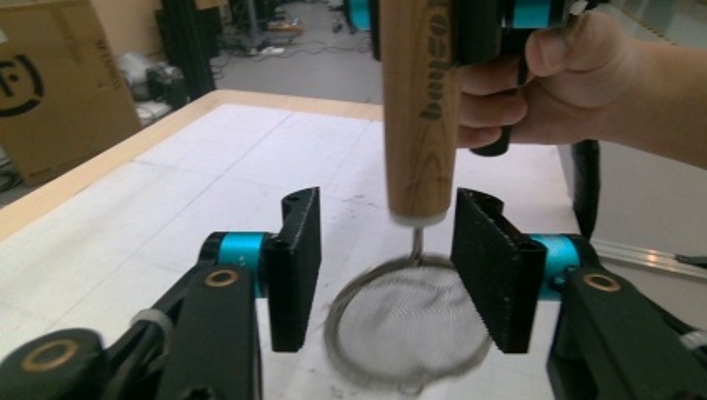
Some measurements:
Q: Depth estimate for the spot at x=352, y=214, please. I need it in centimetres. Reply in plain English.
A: It's about 35.9 centimeters away.
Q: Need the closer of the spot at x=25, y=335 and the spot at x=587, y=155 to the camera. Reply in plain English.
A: The spot at x=25, y=335 is nearer.
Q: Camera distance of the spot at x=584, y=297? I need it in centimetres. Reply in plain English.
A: The depth is 6.3 centimeters.
